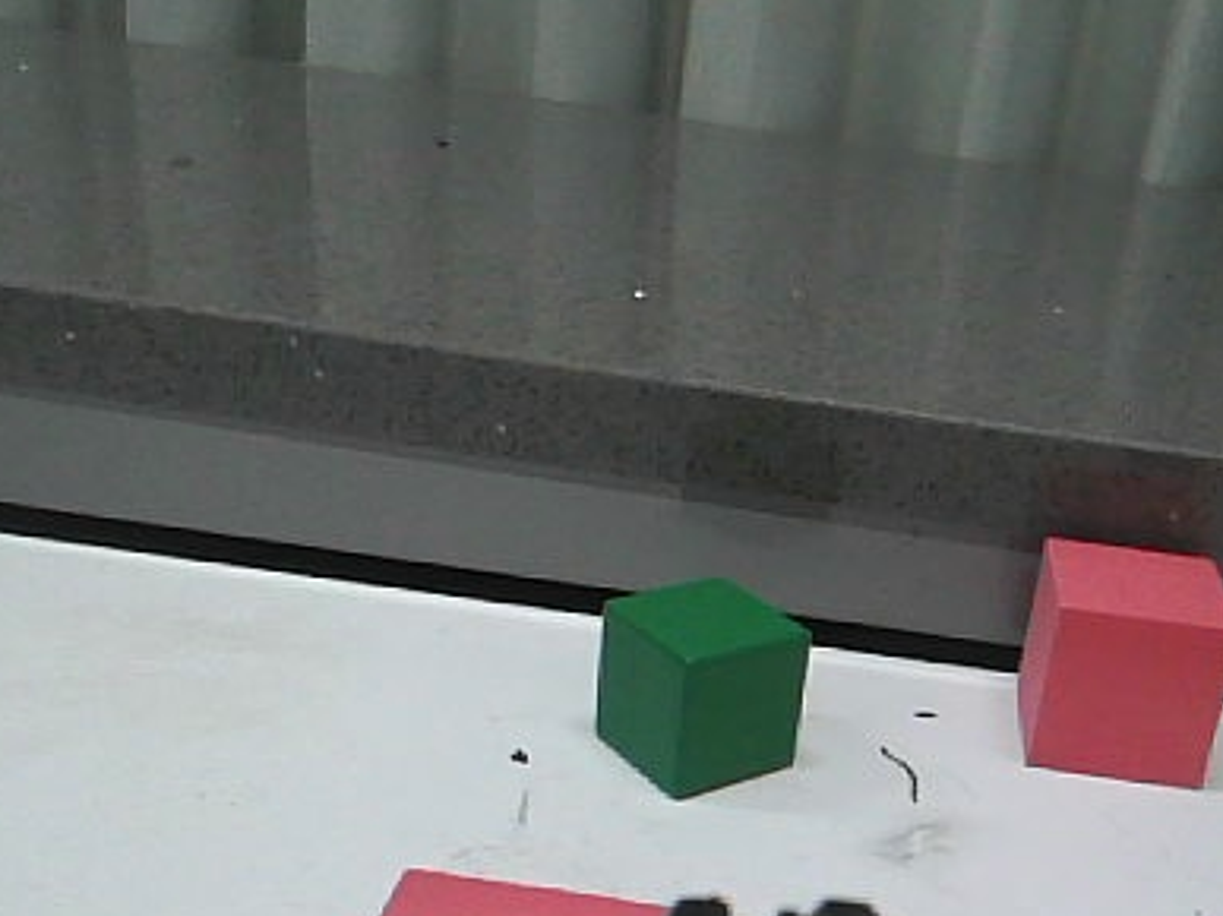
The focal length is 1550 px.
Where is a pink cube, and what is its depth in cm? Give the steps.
Pixel: (1136, 636)
Endpoints: (1113, 774), (1146, 552)
Size in the image = sqrt((1146 - 1113)^2 + (774 - 552)^2) = 224 px
Real size ≈ 7.8 cm
Distance = focal length * real size / size in the image = 1550 * 7.8 / 224 = 54.0 cm
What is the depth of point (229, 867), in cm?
42.1
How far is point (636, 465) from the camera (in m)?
0.562
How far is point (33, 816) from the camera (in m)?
0.431
